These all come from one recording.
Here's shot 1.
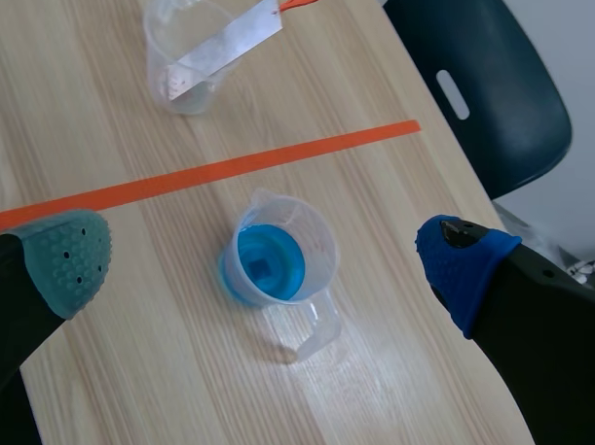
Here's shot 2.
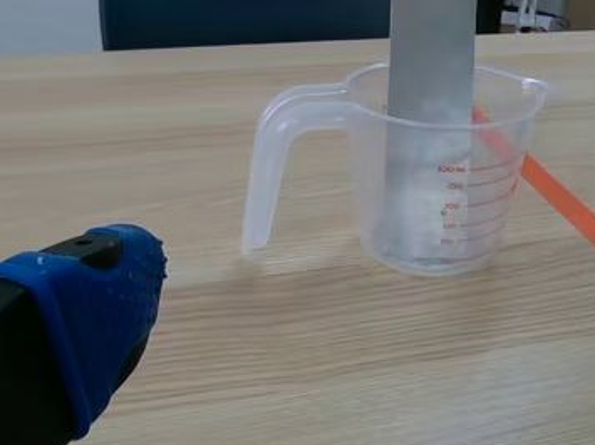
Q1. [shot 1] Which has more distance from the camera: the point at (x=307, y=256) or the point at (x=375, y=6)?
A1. the point at (x=375, y=6)

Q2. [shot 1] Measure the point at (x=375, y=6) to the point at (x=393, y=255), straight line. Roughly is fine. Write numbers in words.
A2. forty-four centimetres

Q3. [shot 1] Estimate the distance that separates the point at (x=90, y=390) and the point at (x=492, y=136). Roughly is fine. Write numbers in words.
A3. seventy centimetres

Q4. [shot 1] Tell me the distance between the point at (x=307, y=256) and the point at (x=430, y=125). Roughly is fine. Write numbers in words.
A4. thirty-four centimetres

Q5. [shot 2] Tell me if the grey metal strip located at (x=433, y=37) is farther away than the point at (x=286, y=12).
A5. no

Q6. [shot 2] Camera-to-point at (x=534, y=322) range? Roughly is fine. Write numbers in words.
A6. twenty-nine centimetres

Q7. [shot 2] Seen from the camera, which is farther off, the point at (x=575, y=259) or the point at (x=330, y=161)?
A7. the point at (x=330, y=161)

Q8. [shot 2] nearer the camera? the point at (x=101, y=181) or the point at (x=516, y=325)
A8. the point at (x=516, y=325)

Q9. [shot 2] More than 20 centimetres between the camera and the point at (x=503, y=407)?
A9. yes

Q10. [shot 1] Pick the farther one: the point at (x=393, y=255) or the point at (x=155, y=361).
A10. the point at (x=393, y=255)

